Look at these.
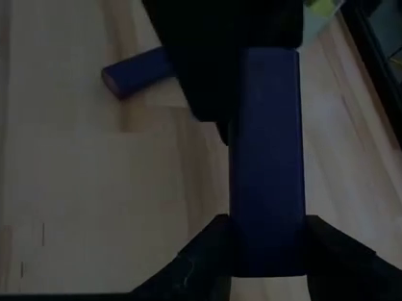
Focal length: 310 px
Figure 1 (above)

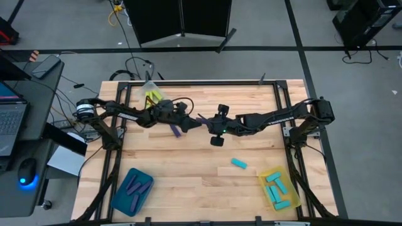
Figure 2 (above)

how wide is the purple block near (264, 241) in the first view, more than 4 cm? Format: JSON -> {"answer": false}
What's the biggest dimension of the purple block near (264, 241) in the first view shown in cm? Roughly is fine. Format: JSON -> {"answer_cm": 7}
